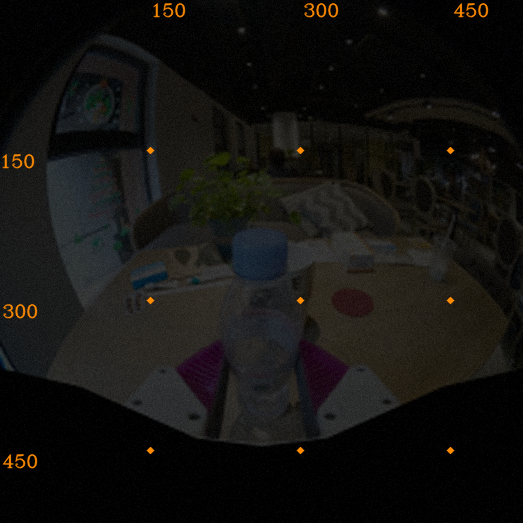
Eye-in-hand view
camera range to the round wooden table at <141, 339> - 304 mm
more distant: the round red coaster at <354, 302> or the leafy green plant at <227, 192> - The leafy green plant
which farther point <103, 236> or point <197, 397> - Point <103, 236>
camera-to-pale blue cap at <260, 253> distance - 87 mm
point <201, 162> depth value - 2690 mm
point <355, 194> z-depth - 1397 mm
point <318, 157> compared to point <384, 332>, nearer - Point <384, 332>
